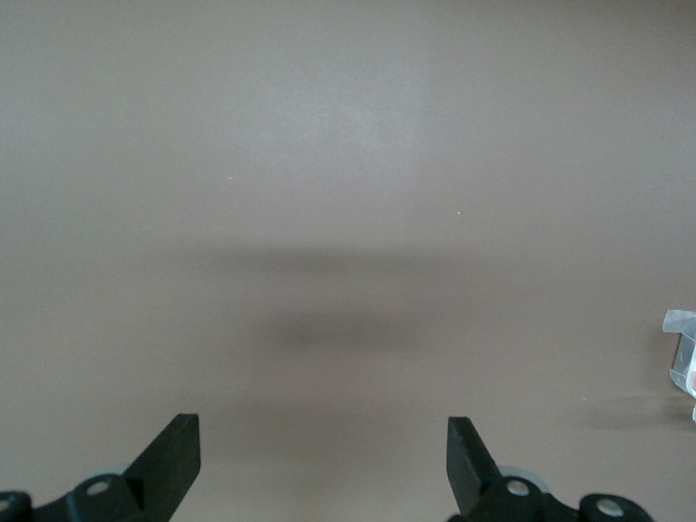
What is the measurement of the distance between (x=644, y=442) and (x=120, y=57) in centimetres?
82.8

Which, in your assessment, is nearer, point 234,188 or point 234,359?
point 234,188

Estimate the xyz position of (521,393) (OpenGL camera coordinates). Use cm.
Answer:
(22.8, -17.1, -56.3)

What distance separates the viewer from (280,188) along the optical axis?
1.634 feet

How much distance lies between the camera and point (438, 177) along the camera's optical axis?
1.640ft

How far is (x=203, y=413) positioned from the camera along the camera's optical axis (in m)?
0.557

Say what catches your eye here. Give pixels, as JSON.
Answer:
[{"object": "box", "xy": [683, 349]}]

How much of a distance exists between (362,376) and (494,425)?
0.195 metres

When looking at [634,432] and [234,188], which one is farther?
[634,432]

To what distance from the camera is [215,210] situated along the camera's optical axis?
0.502 m

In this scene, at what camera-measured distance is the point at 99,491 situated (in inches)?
4.03

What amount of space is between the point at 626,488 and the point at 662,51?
57.8cm

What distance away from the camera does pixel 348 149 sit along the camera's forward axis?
0.491 meters

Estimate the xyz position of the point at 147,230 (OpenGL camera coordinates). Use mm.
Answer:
(-245, 43, -504)

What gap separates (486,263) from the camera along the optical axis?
524mm

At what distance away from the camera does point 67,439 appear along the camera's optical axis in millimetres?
561

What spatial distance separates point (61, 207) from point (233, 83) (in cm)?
25.3

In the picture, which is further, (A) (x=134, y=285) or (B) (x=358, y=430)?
(B) (x=358, y=430)
